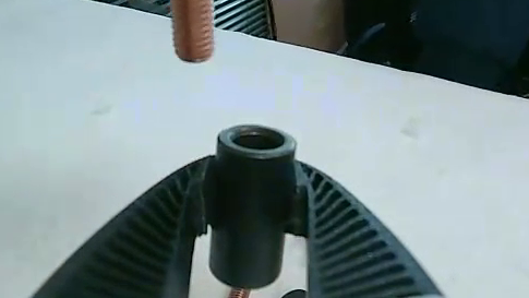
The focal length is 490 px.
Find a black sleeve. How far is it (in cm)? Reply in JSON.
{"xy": [254, 203], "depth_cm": 11.9}
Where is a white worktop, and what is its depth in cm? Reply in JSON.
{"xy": [40, 82], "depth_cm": 46.5}
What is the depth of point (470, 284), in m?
0.266
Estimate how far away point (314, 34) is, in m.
1.749
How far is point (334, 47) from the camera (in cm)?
189.3
